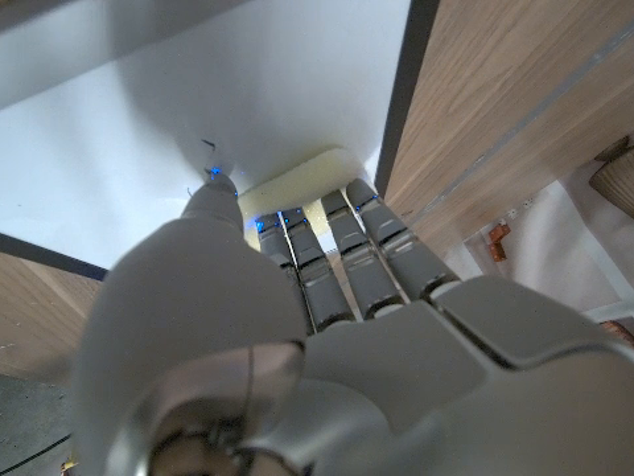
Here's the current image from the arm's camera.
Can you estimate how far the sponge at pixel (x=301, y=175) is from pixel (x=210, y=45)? 6.4 centimeters.
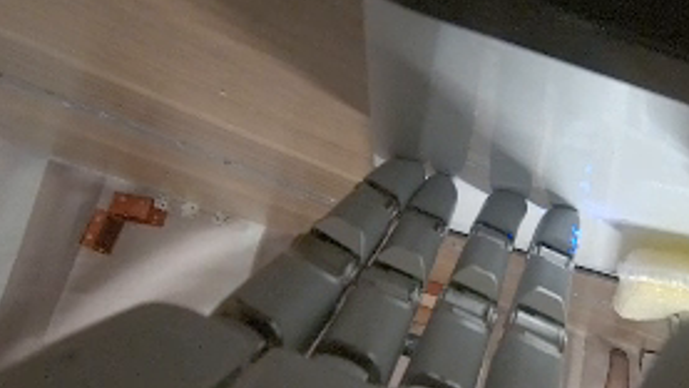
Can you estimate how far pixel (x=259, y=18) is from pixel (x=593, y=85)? 12.3 centimeters.
